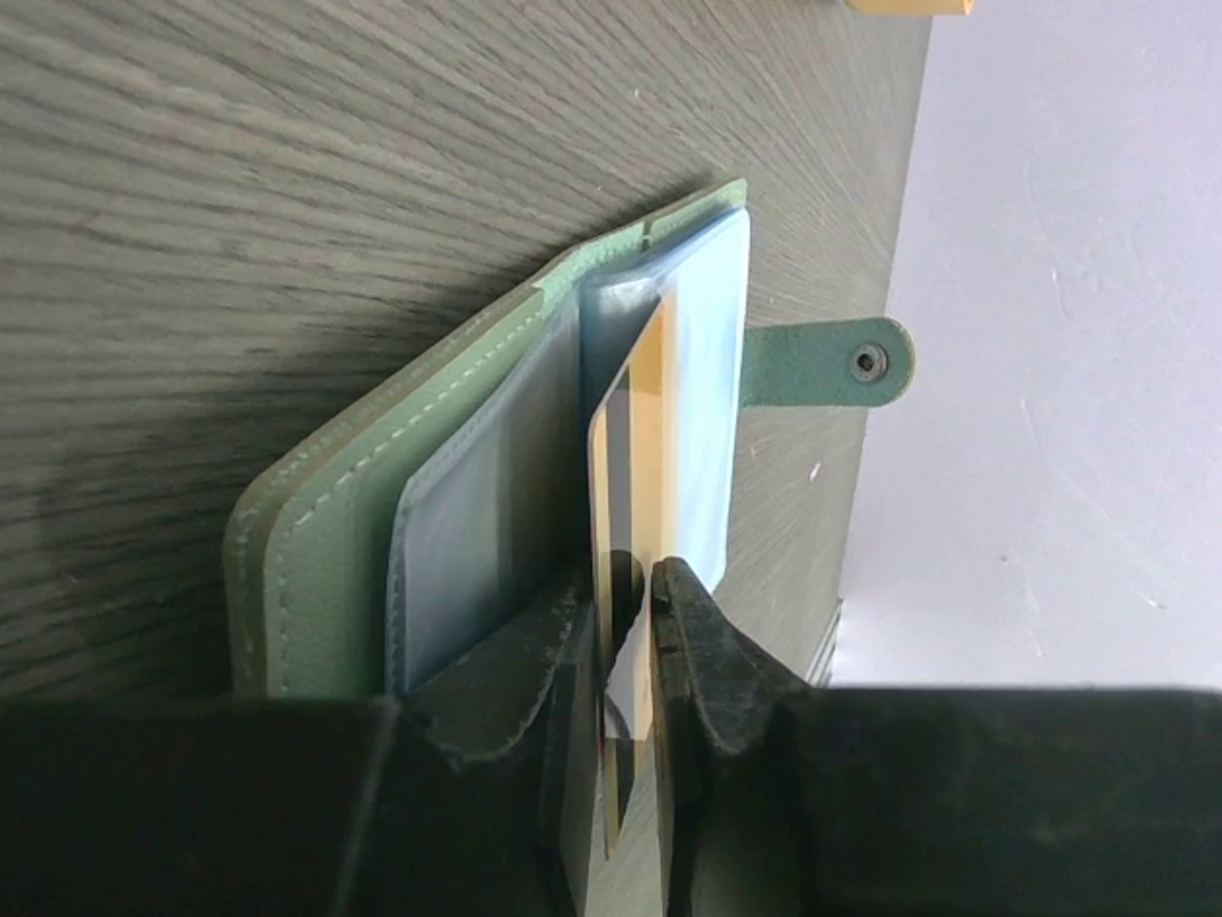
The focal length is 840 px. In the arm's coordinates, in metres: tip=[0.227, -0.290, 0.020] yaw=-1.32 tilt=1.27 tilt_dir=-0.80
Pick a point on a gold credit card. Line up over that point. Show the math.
Gold credit card: pixel (632, 422)
Going straight down, the gripper lands at: (573, 563)
Error right in the picture ~ -0.007 m (measured parallel to the ground, though from here the point appears right of the landing spot)
Error up in the picture ~ 0.031 m
Picture right, in the arm's axes = (cos(yaw), sin(yaw)) = (cos(-1.32), sin(-1.32)) = (0.248, -0.969)
Picture up, in the arm's axes = (-sin(yaw), cos(yaw)) = (0.969, 0.248)
Move = error right * picture right + error up * picture up = -0.007 * (0.248, -0.969) + 0.031 * (0.969, 0.248) = (0.028, 0.014) m
New position = tip + move = (0.227, -0.290) + (0.028, 0.014) = (0.255, -0.276) m
Length of the move = sqrt(0.028**2 + 0.014**2) = 0.031 m
Lined up before moving (within 0.02 m)? 0.031 >= 0.02, so no
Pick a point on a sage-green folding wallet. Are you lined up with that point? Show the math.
Sage-green folding wallet: pixel (311, 523)
Going straight down, the gripper lands at: (573, 563)
Error right in the picture ~ -0.069 m
Error up in the picture ~ 0.039 m
Picture right, in the arm's axes = (cos(yaw), sin(yaw)) = (cos(-1.32), sin(-1.32)) = (0.248, -0.969)
Picture up, in the arm's axes = (-sin(yaw), cos(yaw)) = (0.969, 0.248)
Move = error right * picture right + error up * picture up = -0.069 * (0.248, -0.969) + 0.039 * (0.969, 0.248) = (0.021, 0.077) m
New position = tip + move = (0.227, -0.290) + (0.021, 0.077) = (0.248, -0.213) m
Length of the move = sqrt(0.021**2 + 0.077**2) = 0.080 m
Lined up (within 0.02 m)? 0.080 >= 0.02, so no
